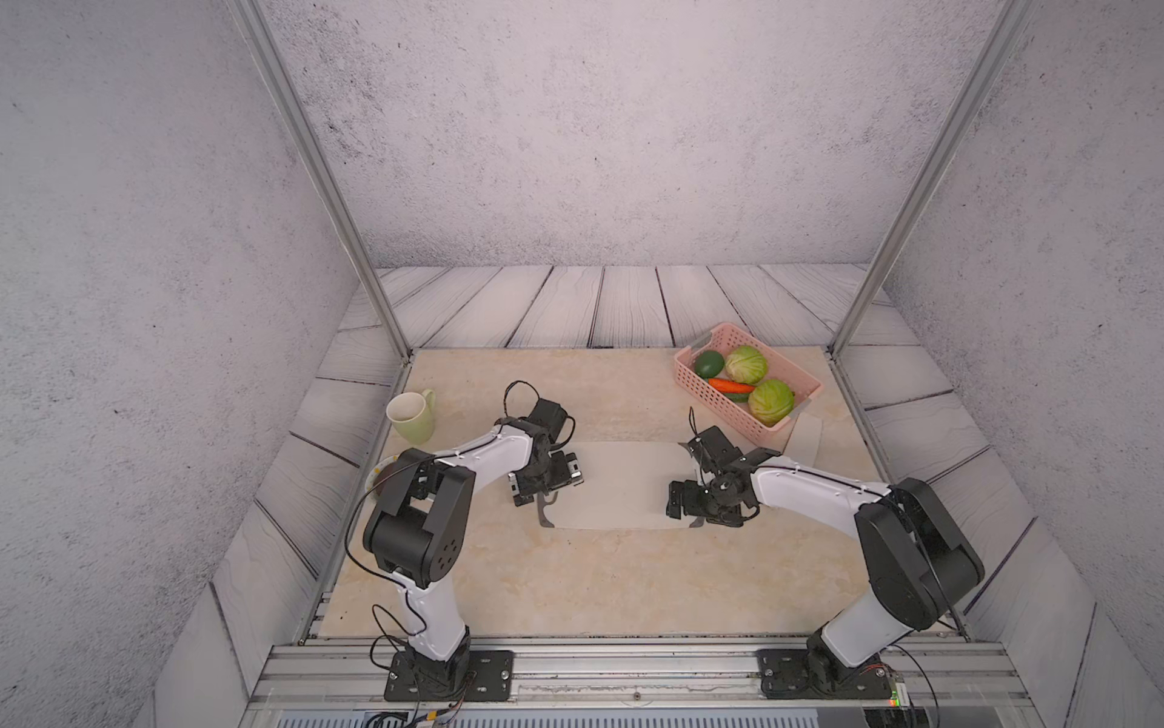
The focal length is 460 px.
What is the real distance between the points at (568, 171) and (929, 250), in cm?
75.2
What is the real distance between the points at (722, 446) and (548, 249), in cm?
59.5
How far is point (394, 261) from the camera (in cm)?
106.5
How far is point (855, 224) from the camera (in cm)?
100.4
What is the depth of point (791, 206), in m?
0.97
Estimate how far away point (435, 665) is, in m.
0.63
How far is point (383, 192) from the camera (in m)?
0.94
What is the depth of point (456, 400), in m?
1.13
